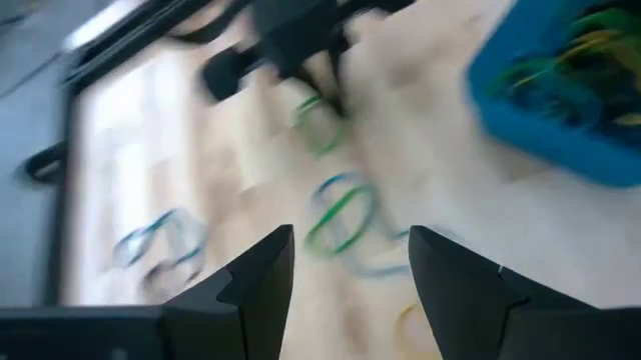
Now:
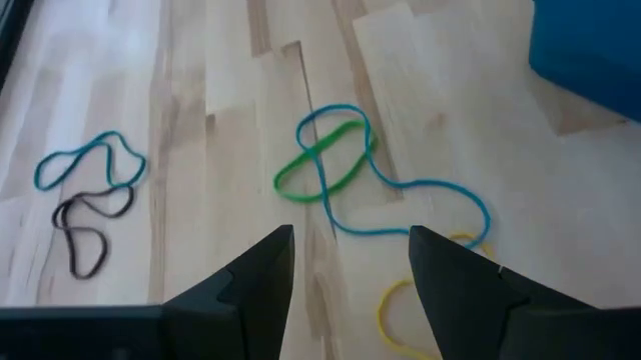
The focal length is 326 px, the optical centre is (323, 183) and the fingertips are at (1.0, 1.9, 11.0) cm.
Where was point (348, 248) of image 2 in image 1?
[365, 286]
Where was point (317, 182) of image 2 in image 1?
[335, 239]
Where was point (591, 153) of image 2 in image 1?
[534, 195]
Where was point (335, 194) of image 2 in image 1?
[350, 246]
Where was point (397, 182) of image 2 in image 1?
[396, 232]
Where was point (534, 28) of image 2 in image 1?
[482, 107]
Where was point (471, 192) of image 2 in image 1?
[453, 234]
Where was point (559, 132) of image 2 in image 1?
[510, 181]
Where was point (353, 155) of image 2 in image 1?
[360, 214]
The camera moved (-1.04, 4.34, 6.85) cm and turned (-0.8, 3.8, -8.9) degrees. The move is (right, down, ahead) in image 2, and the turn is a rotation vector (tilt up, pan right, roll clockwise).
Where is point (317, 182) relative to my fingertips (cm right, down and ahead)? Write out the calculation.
In image 1: (335, 239)
Lens distortion: small
Corrected for the turn = (335, 239) rotated by (0.8, -3.8, 8.9) degrees = (305, 234)
Shift in y = 234 - 182 = 52 px
Pixels from centre = 234 - 183 = 51 px
Depth = (focal length * move down - pixels from centre * move ahead) / shift = (326 * 4.34 - 51 * 6.85) / 52 = (1414.84 - 349.35) / 52 = 1065.49 / 52 = 20.5 cm
Right of the camera = (x - centre x) * depth / focal length = (317 - 323) * 20.5 / 326 = -0.4 cm
Down from the camera = (y - centre y) * depth / focal length = (182 - 183) * 20.5 / 326 = -0.1 cm
From the fingertips = (right, down, depth) - fingertips = (-0.4, -0.1, 20.5) - (1.0, 1.9, 11.0) = (-1.4, -2.0, 9.5) cm
Would closing now pinch that exact spot? no
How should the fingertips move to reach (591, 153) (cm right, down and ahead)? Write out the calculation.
In image 1: (534, 195)
Lens distortion: small
Corrected for the turn = (534, 195) rotated by (0.8, -3.8, 8.9) degrees = (501, 220)
Shift in x = 501 - 591 = -90 px
Pixels from centre = 501 - 323 = 178 px
Depth = (focal length * move right - pixels from centre * move ahead) / shift = (326 * (-1.04) - 178 * 6.85) / (-90) = (-339.04 - 1219.3) / (-90) = -1558.34 / (-90) = 17.3 cm
Right of the camera: about 14.5 cm
Down from the camera: about -1.6 cm
From the fingertips = (right, down, depth) - fingertips = (14.5, -1.6, 17.3) - (1.0, 1.9, 11.0) = (13.5, -3.5, 6.3) cm
Would closing now pinch that exact spot? no
